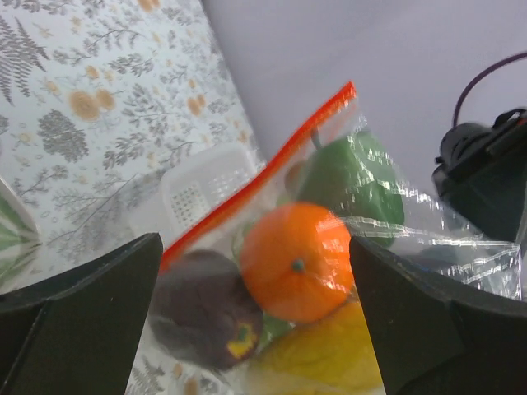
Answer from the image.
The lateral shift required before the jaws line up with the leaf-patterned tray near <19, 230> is 8.9 in left.
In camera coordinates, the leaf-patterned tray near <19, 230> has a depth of 12.0 in.
